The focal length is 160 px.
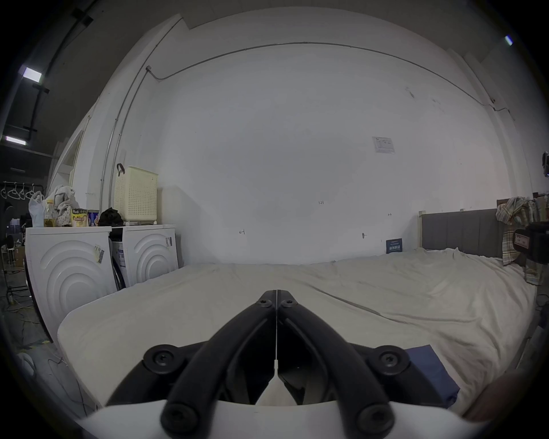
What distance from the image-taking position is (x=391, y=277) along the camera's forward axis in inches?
25.47

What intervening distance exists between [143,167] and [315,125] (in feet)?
6.31

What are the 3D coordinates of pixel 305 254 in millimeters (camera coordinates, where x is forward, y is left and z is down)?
(1242, -239, 269)

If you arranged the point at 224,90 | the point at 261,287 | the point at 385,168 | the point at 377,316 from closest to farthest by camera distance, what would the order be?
1. the point at 377,316
2. the point at 261,287
3. the point at 385,168
4. the point at 224,90

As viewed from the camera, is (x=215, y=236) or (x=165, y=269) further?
(x=215, y=236)

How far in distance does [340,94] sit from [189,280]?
6.636ft

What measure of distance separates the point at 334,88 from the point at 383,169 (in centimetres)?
97.0

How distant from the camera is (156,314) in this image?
41.9cm

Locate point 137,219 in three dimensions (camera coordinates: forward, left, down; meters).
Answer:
(1.034, 1.133, -0.004)

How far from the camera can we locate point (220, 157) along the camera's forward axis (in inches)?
52.97

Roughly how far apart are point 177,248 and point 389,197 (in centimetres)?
199.6

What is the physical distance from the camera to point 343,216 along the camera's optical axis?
121.8cm

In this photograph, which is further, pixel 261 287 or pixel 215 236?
pixel 215 236

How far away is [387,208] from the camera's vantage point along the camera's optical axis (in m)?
1.18

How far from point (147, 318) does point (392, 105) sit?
2471mm

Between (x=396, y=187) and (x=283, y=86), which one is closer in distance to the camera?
(x=396, y=187)

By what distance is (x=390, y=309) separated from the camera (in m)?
0.39

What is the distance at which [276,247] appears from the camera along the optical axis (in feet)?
4.17

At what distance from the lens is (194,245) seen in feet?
4.45

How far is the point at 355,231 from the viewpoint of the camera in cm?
120.4

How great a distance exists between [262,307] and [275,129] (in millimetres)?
1483

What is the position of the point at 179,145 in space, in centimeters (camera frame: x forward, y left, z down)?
(140.7, 99.4, -78.7)

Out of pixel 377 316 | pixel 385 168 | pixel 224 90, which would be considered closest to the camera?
pixel 377 316
